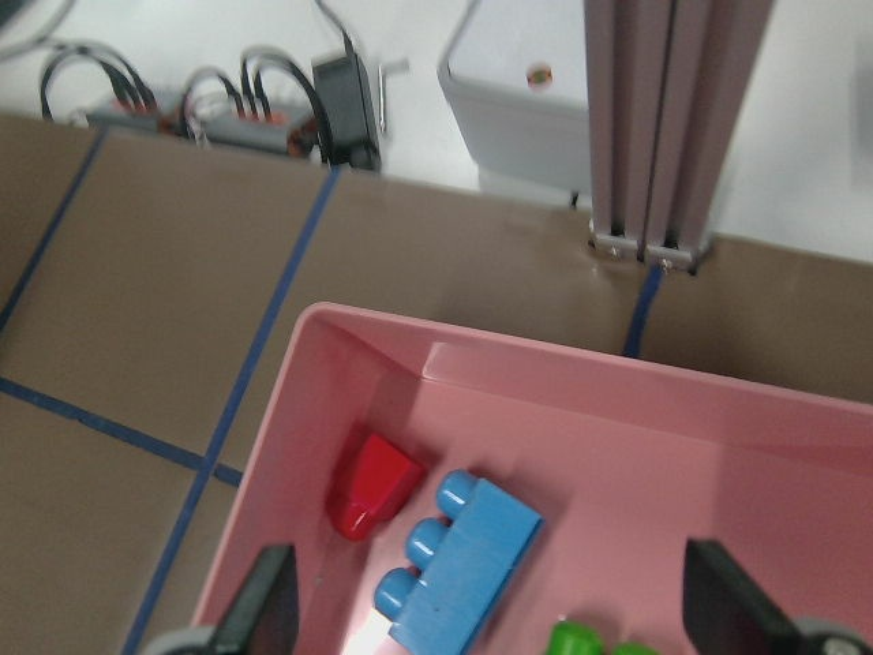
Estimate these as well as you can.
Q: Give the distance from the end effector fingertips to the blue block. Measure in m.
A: 0.187 m
